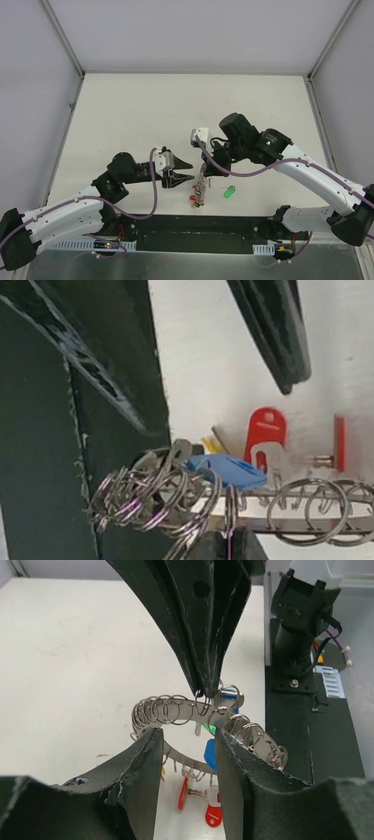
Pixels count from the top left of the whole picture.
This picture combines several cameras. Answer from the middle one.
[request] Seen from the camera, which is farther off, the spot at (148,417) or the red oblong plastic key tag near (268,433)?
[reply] the red oblong plastic key tag near (268,433)
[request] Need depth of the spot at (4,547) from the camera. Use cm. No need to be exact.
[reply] 40 cm
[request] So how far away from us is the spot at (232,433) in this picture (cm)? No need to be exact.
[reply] 35 cm
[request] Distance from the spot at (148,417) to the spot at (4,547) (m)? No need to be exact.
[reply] 0.29 m
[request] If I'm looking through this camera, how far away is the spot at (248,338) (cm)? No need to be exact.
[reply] 35 cm
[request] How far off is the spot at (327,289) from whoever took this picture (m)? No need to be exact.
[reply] 0.33 m
